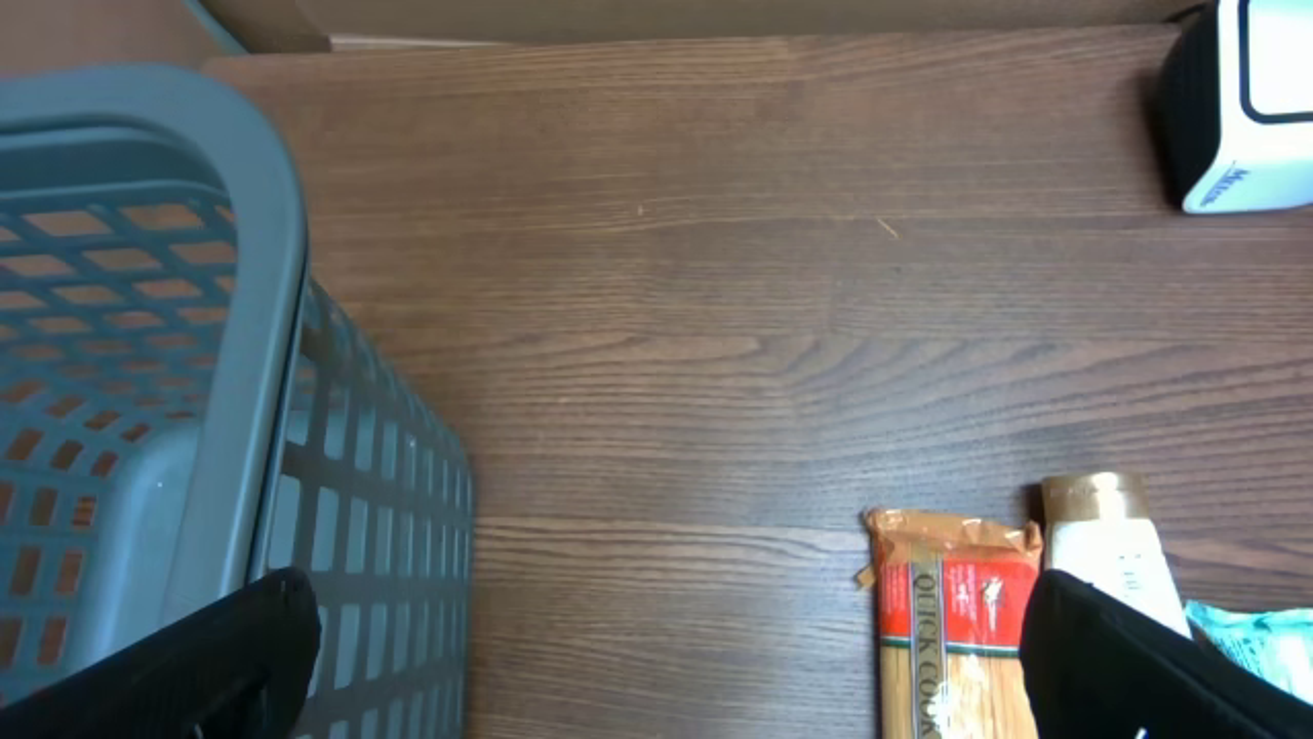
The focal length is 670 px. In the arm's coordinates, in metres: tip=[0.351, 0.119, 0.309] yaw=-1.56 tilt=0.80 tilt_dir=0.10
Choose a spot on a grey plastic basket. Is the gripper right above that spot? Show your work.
Grey plastic basket: pixel (226, 450)
Going straight down, the gripper lands at: (701, 610)
Gap right in the picture ~ -0.100 m
Gap up in the picture ~ 0.031 m
Picture right, in the arm's axes = (cos(yaw), sin(yaw)) = (cos(-1.56), sin(-1.56)) = (0.011, -1.000)
Picture up, in the arm's axes = (-sin(yaw), cos(yaw)) = (1.000, 0.011)
Move = gap right * picture right + gap up * picture up = -0.100 * (0.011, -1.000) + 0.031 * (1.000, 0.011) = (0.030, 0.100) m
Target = tip + move = (0.351, 0.119) + (0.030, 0.100) = (0.381, 0.219) m
Length of the move = sqrt(0.030**2 + 0.100**2) = 0.104 m
Lined up (within 0.02 m)? 0.104 >= 0.02, so no
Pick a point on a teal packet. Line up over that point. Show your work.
Teal packet: pixel (1264, 639)
Going straight down, the gripper lands at: (701, 610)
Gap right in the picture ~ 0.284 m
Gap up in the picture ~ -0.012 m
Picture right, in the arm's axes = (cos(yaw), sin(yaw)) = (cos(-1.56), sin(-1.56)) = (0.011, -1.000)
Picture up, in the arm's axes = (-sin(yaw), cos(yaw)) = (1.000, 0.011)
Move = gap right * picture right + gap up * picture up = 0.284 * (0.011, -1.000) + (-0.012) * (1.000, 0.011) = (-0.009, -0.284) m
Target = tip + move = (0.351, 0.119) + (-0.009, -0.284) = (0.342, -0.165) m
Length of the move = sqrt((-0.009)**2 + (-0.284)**2) = 0.284 m
Lined up to begin with (within 0.02 m)? 0.284 >= 0.02, so no
